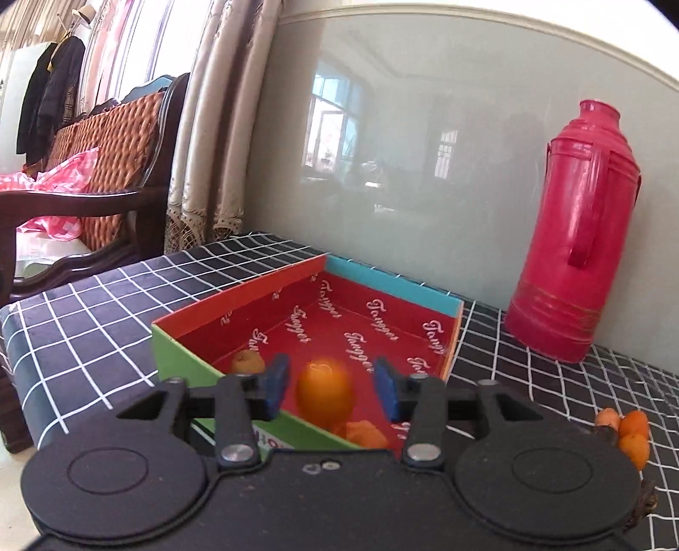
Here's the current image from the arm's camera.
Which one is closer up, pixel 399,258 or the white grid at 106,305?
white grid at 106,305

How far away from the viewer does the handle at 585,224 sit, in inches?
10.3

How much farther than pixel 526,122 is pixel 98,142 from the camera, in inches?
16.3

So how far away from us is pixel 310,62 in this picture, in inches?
21.5

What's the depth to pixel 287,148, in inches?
24.4

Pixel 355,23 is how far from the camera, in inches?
18.8

